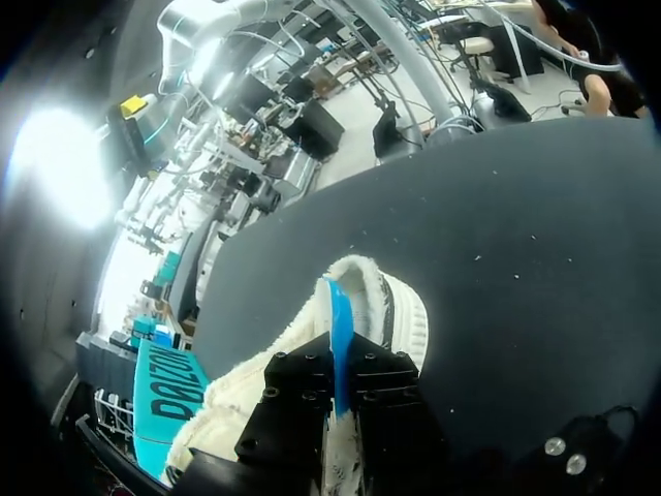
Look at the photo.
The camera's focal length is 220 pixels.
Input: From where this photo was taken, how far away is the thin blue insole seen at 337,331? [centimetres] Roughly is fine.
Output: 11
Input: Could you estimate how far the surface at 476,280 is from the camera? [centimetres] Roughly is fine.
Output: 12
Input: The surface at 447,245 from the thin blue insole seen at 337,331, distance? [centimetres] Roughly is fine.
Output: 10
